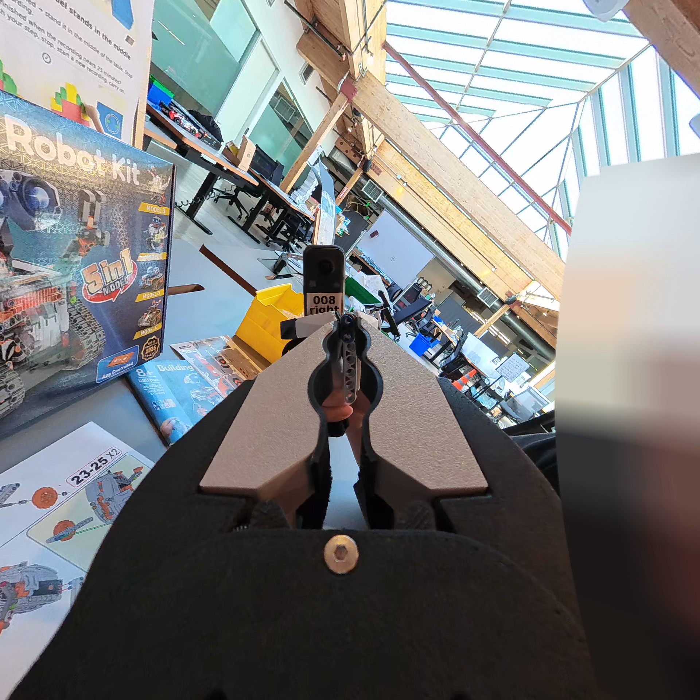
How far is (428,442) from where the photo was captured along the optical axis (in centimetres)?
7.4

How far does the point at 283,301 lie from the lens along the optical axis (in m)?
0.743

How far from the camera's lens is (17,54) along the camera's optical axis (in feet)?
0.720

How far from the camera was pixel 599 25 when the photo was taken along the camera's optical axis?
12.420ft

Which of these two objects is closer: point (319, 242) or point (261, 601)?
point (261, 601)

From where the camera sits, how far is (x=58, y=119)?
0.192 metres

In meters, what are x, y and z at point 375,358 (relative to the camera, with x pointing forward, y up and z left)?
(0.105, -0.003, -0.009)

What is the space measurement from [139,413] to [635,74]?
679.4 cm

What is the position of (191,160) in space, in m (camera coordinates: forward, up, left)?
(2.140, 1.380, 1.151)

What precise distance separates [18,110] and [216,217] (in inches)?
170.41

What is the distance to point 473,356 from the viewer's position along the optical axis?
448.9 cm

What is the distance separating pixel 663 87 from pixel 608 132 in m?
1.010

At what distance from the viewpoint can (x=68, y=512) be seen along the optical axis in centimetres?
22.5

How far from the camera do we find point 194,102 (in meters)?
4.730

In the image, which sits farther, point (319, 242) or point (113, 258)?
point (319, 242)

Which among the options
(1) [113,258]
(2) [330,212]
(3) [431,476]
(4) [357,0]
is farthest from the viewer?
(4) [357,0]

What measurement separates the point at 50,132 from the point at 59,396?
19.9 cm

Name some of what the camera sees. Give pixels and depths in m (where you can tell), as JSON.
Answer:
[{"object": "booklet", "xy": [178, 394], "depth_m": 0.376}, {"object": "blue pin", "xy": [346, 321], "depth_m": 0.144}, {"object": "grey perforated beam", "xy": [350, 363]}]
